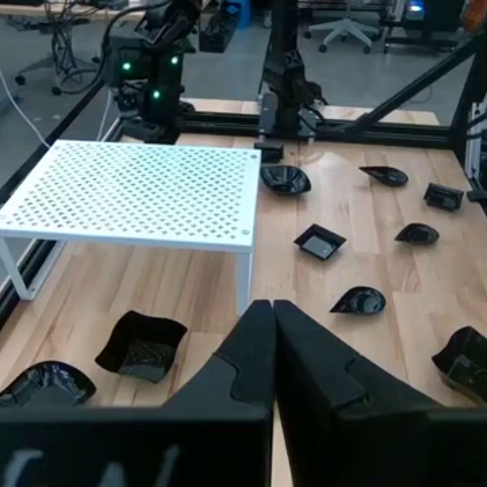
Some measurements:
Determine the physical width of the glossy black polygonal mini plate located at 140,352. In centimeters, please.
8.4

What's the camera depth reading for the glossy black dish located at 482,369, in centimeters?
50.5

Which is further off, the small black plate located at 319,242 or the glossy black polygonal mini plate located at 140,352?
small black plate

